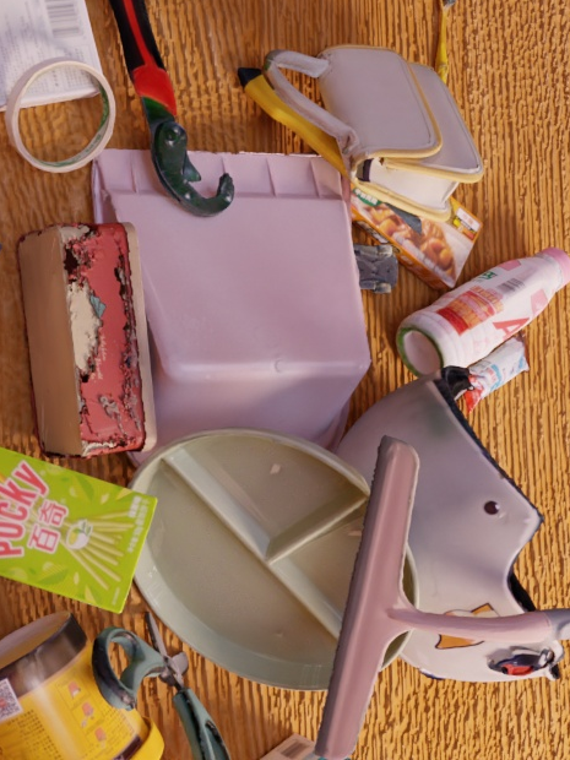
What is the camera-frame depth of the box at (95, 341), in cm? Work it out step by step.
Opposite edges: (72, 224), (98, 456)
True size parallel to the image plane ≈ 16.9 cm
Size in pixels = √((98 − 72)² + (456 − 224)²) = 233 px
Focal length ≈ 1120 px
Distance from the camera = focal length × true size ÷ size in pixels = 1120 × 16.9 ÷ 233 = 81.2 cm
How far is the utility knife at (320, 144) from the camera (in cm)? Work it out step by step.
Opposite edges: (237, 74), (421, 241)
True size parallel to the image plane ≈ 20.6 cm
Size in pixels = √((421 − 237)² + (241 − 74)²) = 248 px
Distance from the camera = focal length × true size ÷ size in pixels = 1120 × 20.6 ÷ 248 = 93.0 cm
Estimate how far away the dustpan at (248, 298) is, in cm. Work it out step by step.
Opposite edges: (230, 151), (230, 427)
True size parallel to the image plane ≈ 22.2 cm
Size in pixels = 427 − 151 = 276 px
Distance from the camera = focal length × true size ÷ size in pixels = 1120 × 22.2 ÷ 276 = 90.1 cm
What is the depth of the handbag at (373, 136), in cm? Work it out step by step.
Opposite edges: (294, 51), (441, 220)
True size parallel to the image plane ≈ 18.6 cm
Size in pixels = √((441 − 294)² + (220 − 51)²) = 224 px
Distance from the camera = focal length × true size ÷ size in pixels = 1120 × 18.6 ÷ 224 = 93.0 cm
